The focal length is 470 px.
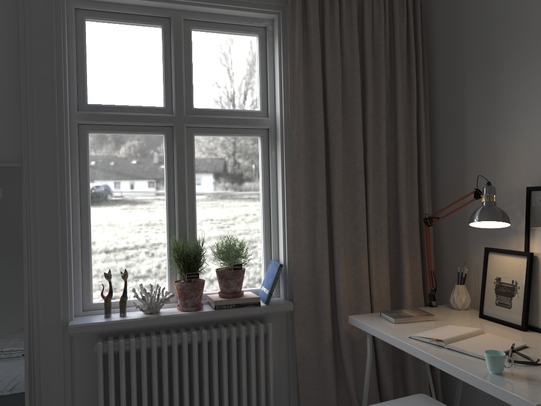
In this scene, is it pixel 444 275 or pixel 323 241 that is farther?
pixel 444 275

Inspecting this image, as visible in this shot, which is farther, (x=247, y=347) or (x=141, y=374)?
(x=247, y=347)

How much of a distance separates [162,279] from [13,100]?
3.58 feet

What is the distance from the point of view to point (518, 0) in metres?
2.14

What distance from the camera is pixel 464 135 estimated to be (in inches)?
98.2

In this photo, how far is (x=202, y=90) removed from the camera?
2519 millimetres

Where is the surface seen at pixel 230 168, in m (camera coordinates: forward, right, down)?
(2.57, -0.21, -0.19)

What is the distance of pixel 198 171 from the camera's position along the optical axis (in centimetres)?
251

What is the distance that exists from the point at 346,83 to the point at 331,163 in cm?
45

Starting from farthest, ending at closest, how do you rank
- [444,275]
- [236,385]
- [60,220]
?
[444,275], [236,385], [60,220]

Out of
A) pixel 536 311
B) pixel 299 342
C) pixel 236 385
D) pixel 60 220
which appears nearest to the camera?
pixel 536 311

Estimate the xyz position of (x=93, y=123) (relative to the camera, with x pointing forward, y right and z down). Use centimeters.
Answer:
(230, -86, -39)

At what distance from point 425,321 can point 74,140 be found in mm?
1867

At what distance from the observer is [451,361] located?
167cm

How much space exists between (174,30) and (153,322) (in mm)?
1459

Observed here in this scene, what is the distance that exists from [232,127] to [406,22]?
3.79ft

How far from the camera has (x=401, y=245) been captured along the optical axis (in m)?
2.58

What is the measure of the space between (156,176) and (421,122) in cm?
149

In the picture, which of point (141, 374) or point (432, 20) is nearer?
point (141, 374)

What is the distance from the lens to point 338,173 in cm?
246

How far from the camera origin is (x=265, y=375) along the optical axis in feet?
8.05

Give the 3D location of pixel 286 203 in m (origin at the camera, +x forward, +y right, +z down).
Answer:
(2.52, 0.09, 0.00)

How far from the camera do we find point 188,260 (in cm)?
232
